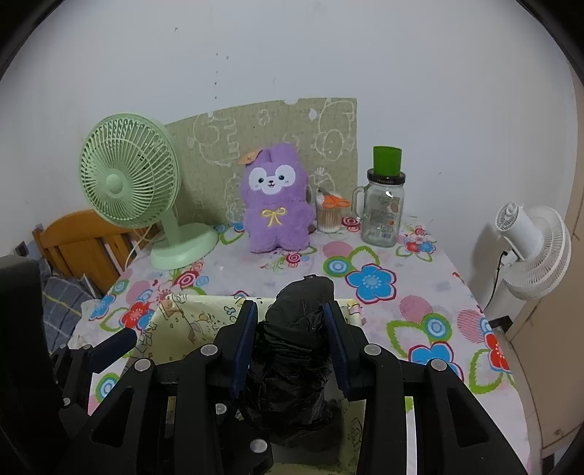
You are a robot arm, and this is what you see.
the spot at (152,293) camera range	37 cm
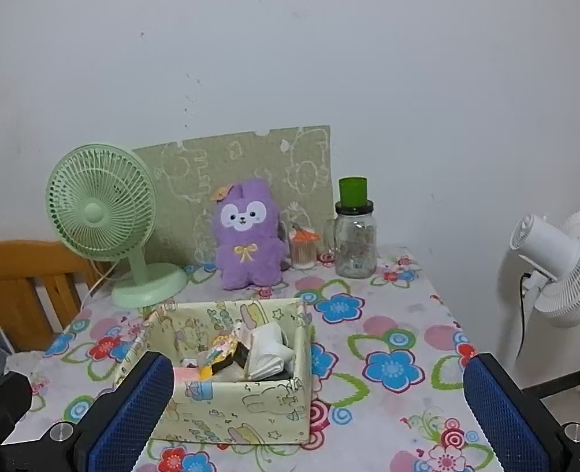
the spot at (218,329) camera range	45 cm
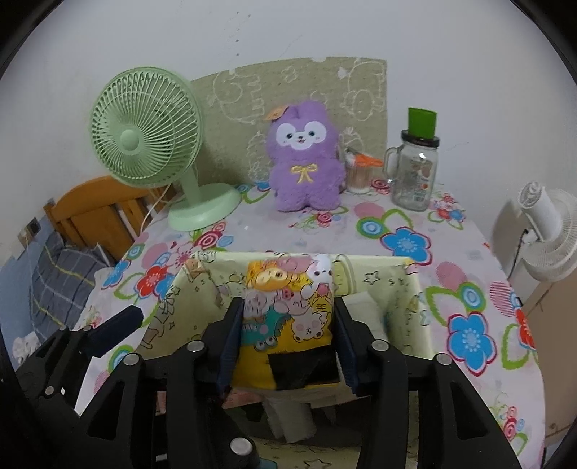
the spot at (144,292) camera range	30 cm
